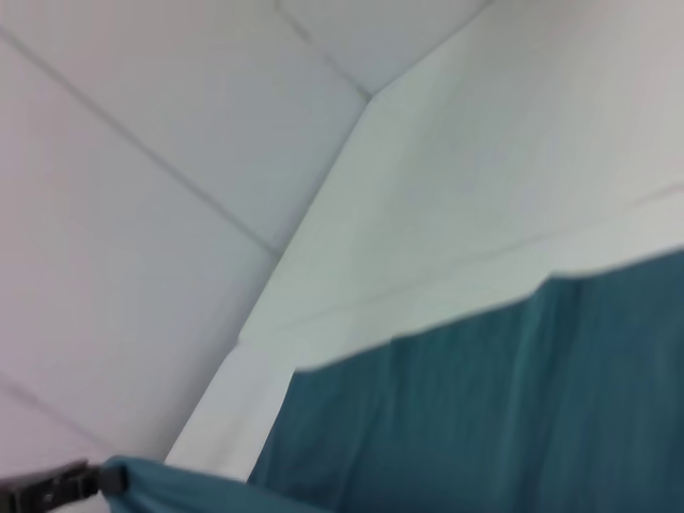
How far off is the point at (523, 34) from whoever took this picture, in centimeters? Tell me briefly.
Looking through the camera, the point at (523, 34) is about 85.6cm away.
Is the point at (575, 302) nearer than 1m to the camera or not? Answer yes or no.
yes
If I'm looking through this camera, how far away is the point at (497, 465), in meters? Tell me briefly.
In camera coordinates, the point at (497, 465) has a depth of 0.405m.
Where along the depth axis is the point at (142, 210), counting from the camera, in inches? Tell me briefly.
The distance from the camera to the point at (142, 210) is 40.0in.
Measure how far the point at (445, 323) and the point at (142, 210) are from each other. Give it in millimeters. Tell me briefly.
Measured point to point, the point at (445, 323) and the point at (142, 210) are 624mm apart.
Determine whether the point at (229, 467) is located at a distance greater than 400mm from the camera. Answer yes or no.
yes
